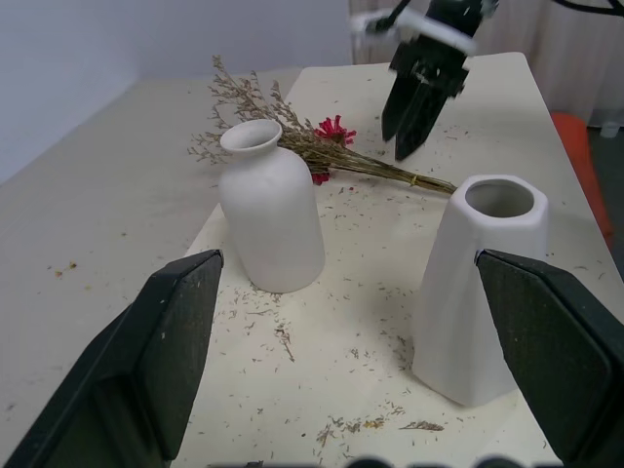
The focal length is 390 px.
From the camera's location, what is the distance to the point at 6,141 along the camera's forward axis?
22.89 inches

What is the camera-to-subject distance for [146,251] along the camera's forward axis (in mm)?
406

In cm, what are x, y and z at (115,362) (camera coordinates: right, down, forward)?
(-3.1, 2.0, 6.0)

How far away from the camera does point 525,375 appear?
0.08 metres

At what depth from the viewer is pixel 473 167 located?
1.392 ft

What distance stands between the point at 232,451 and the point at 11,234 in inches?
16.54

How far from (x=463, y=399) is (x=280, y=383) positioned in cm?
12.2

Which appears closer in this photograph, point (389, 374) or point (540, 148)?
point (389, 374)

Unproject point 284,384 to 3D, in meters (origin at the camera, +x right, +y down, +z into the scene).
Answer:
(-0.020, 0.106, 0.272)

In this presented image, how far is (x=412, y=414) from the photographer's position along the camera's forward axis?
0.24m

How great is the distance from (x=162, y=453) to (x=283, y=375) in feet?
0.71

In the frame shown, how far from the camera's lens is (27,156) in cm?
61.6

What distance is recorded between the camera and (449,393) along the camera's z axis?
0.23m

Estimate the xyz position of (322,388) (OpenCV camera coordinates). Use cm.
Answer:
(0.7, 10.6, 26.6)

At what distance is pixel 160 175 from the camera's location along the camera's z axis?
52.2cm

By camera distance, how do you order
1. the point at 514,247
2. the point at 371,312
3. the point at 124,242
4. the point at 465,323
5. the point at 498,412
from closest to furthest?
the point at 514,247 → the point at 465,323 → the point at 498,412 → the point at 371,312 → the point at 124,242

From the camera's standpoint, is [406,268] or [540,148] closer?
[406,268]

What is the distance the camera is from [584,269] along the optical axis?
30.3cm

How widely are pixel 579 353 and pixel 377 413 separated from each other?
8.06 inches

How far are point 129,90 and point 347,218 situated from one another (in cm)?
66.9

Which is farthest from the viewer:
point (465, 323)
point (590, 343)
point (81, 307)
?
point (81, 307)

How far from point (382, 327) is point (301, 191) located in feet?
0.39

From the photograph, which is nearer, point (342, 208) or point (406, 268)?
point (406, 268)
